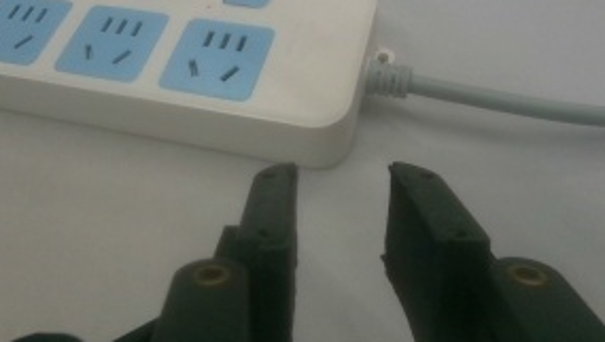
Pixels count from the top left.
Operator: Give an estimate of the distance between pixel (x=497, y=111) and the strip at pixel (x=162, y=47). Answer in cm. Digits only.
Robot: 13.1
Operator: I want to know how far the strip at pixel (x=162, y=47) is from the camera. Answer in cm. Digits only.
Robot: 16.9
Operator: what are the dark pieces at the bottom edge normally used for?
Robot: gripping and picking things up
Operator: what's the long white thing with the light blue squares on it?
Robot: a power strip
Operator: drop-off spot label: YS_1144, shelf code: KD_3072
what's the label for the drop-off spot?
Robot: YS_1144
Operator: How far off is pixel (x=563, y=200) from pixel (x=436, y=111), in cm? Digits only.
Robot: 5.6
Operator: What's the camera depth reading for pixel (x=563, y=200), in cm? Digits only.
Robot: 16.3
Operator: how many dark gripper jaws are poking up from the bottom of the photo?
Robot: there are two dark jaws.
